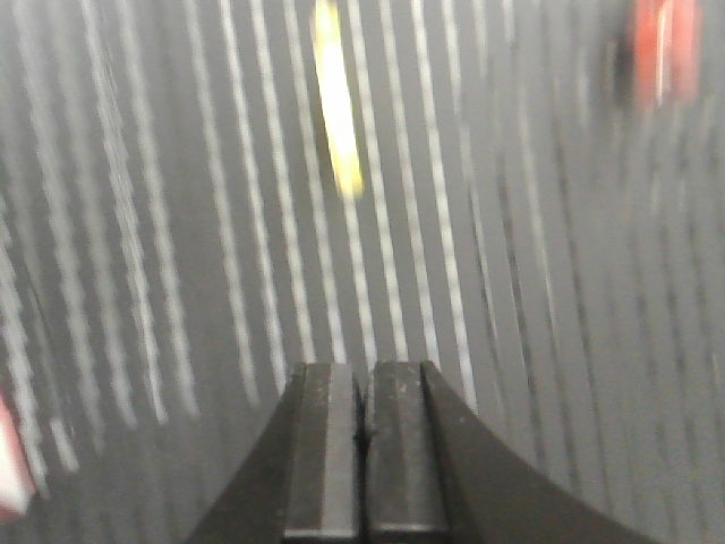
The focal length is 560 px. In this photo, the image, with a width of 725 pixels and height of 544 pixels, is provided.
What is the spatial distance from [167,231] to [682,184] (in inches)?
10.63

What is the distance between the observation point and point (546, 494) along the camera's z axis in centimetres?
6.9

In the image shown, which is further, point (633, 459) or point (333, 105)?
point (633, 459)

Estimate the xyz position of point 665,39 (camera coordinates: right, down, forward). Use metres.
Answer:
(0.157, -0.111, 0.293)

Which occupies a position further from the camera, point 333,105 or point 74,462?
point 74,462

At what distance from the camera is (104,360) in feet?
0.953

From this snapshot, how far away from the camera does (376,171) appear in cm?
29.2

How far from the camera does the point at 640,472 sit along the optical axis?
29.8 cm

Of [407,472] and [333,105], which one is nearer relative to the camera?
[407,472]

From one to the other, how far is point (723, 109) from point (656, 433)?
0.572ft

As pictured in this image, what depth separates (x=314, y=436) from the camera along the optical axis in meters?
0.088

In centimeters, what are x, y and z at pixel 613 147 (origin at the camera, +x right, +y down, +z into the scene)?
(13.2, -5.6, 29.7)

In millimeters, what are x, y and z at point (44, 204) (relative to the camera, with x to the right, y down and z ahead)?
(-162, -25, 290)

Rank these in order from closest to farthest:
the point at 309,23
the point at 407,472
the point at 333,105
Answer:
the point at 407,472 < the point at 333,105 < the point at 309,23

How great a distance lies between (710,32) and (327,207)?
0.219 m

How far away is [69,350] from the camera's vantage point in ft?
0.951

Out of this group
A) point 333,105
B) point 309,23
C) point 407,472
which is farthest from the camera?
point 309,23

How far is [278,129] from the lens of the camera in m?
0.291

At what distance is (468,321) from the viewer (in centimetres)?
29.5

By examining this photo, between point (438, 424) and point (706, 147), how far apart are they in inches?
11.05

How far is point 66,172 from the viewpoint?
29.0 cm

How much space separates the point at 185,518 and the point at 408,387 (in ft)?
0.791

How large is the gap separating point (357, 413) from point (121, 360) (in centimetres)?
23.2
